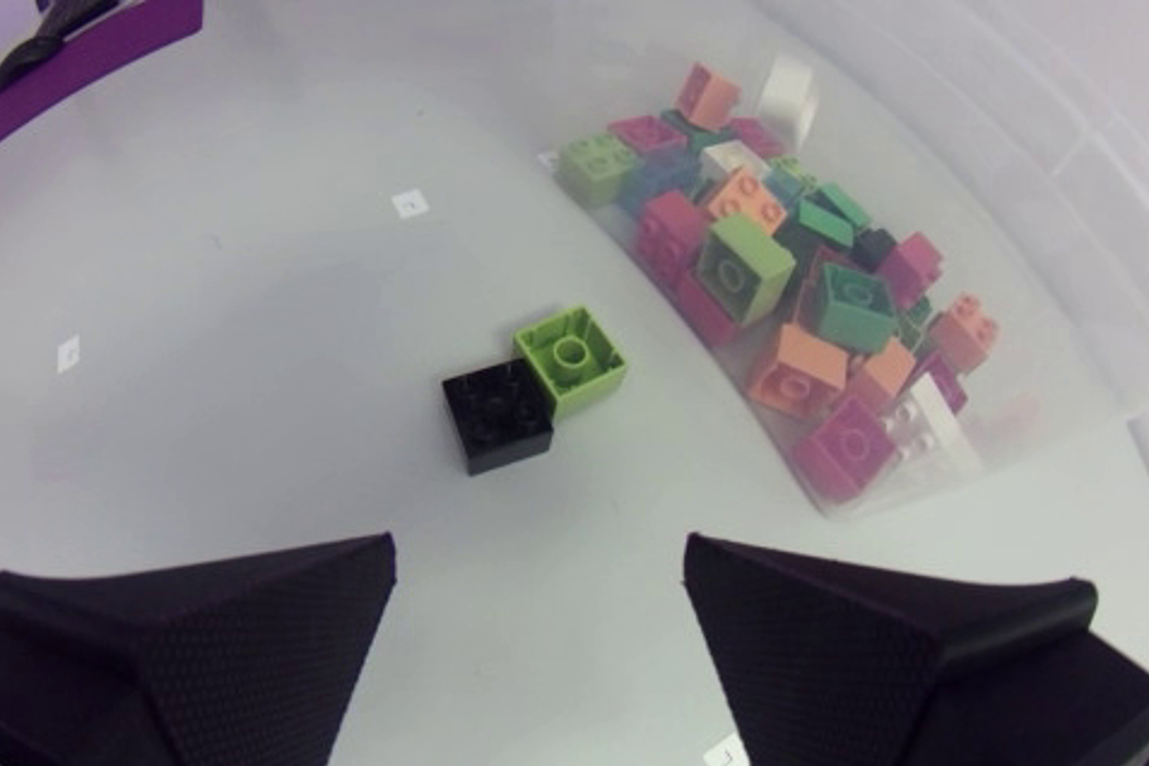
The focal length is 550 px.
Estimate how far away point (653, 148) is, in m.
0.191
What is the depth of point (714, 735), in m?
0.164
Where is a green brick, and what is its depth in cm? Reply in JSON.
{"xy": [569, 360], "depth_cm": 21.0}
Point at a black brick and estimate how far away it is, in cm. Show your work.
Pixel: (499, 410)
Edges: (455, 429), (551, 397)
Size in pixels = √((551 - 455)² + (429 - 397)²) = 101 px
True size ≈ 3.6 cm
Distance = focal length × true size / size in pixels = 550 × 3.6 / 101 = 19.6 cm
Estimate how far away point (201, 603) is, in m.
0.049
